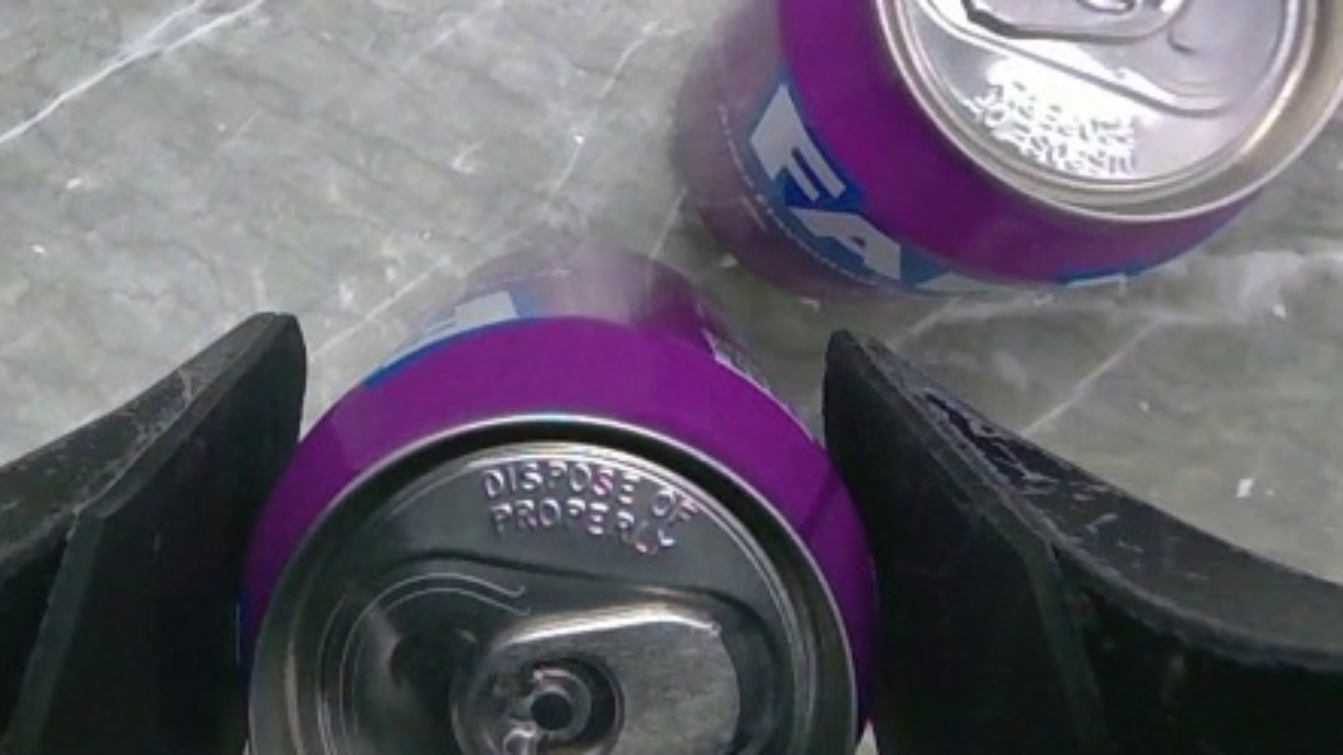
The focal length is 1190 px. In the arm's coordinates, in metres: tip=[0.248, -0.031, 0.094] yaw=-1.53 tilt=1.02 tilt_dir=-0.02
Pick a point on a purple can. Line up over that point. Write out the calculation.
Purple can: at (562, 583)
Going straight down, the gripper lands at: (591, 364)
Gap right in the picture: about -0.007 m
Gap up in the picture: about -0.019 m
Picture right, in the arm's axes = (cos(yaw), sin(yaw)) = (cos(-1.53), sin(-1.53)) = (0.041, -0.999)
Picture up, in the arm's axes = (-sin(yaw), cos(yaw)) = (0.999, 0.041)
Move = gap right * picture right + gap up * picture up = -0.007 * (0.041, -0.999) + (-0.019) * (0.999, 0.041) = (-0.019, 0.006) m
New position = tip + move = (0.248, -0.031) + (-0.019, 0.006) = (0.229, -0.025) m
Distance to move = sqrt((-0.019)^2 + 0.006^2) = 0.01992 m
Already lined up (within 0.02 m)? 0.01992 < 0.02, so yes
